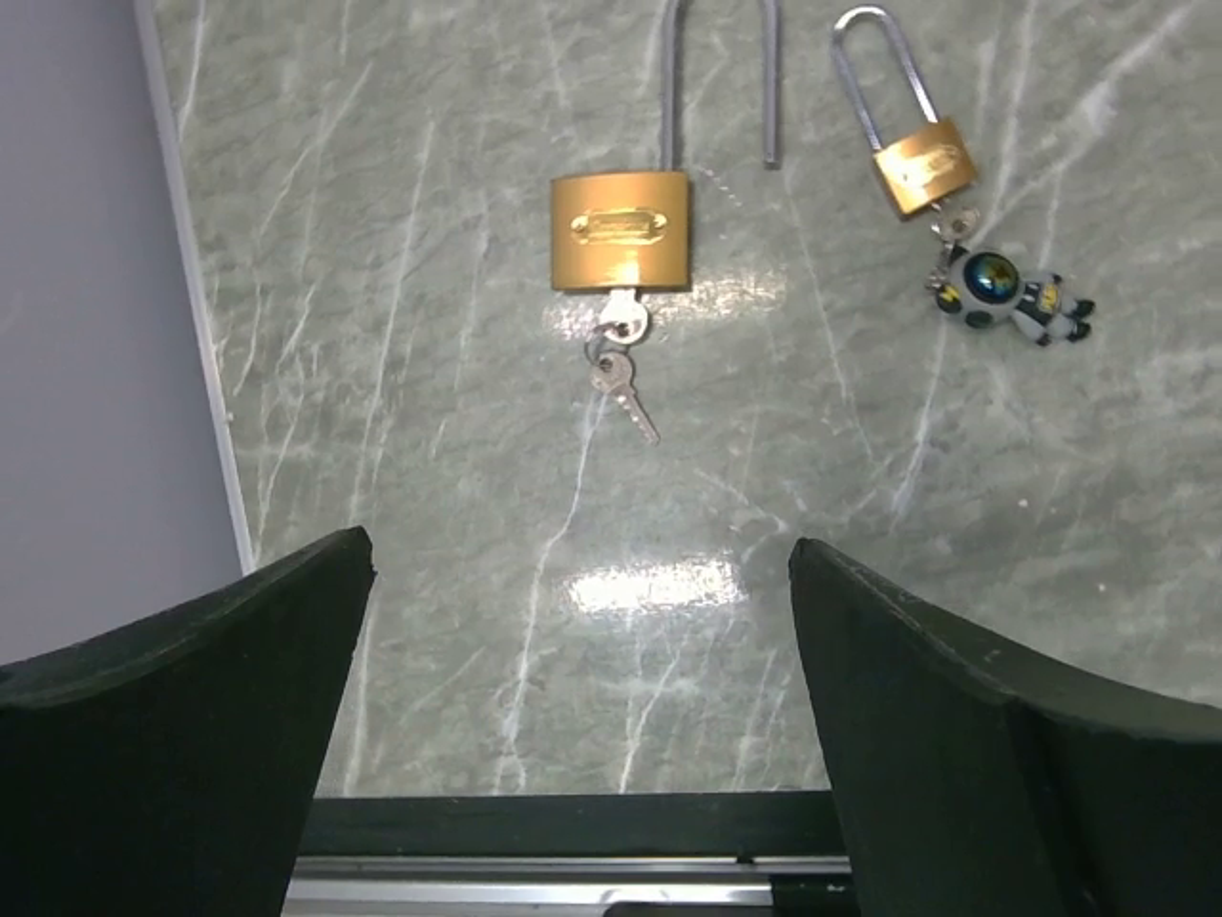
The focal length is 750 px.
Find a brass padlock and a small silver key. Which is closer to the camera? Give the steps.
Brass padlock: pixel (927, 167), depth ≈ 27.6 cm
Small silver key: pixel (613, 371), depth ≈ 32.1 cm
Comparison: 27.6 < 32.1
Answer: brass padlock
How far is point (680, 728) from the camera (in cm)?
33.6
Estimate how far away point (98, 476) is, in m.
0.34
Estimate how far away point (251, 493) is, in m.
0.37
